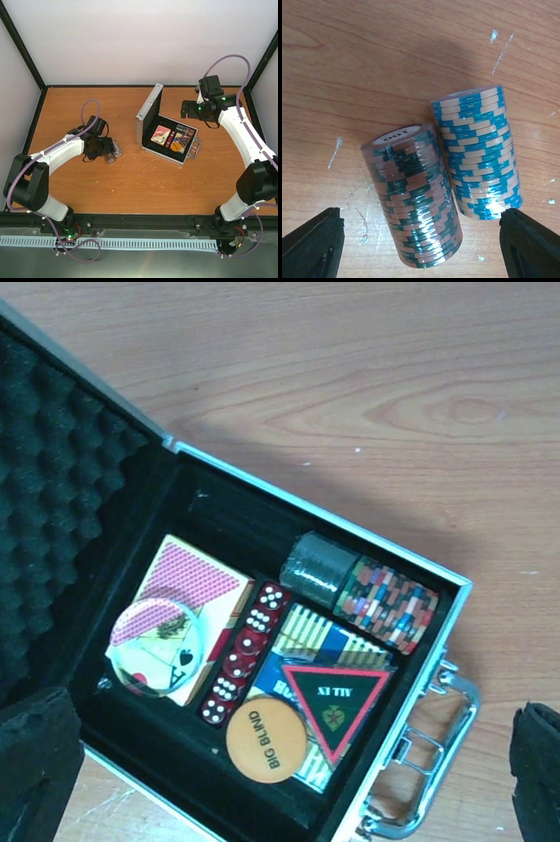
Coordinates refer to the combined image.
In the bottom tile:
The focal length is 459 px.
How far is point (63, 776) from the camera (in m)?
0.089
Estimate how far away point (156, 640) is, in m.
0.287
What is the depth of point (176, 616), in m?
0.285
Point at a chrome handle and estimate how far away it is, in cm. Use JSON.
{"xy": [457, 733], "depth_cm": 26.9}
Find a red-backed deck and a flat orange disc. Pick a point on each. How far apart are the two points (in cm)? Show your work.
Red-backed deck: at (200, 586), depth ~ 28.8 cm
Flat orange disc: at (268, 739), depth ~ 26.6 cm
Offset across the image ~ 9.9 cm
Depth offset = 28.8 - 26.6 = 2.2 cm
Straight-line distance = sqrt(offset across the image**2 + depth offset**2) = sqrt(9.9**2 + 2.2**2) = 10.1 cm
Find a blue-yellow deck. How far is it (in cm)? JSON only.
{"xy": [310, 630], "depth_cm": 27.3}
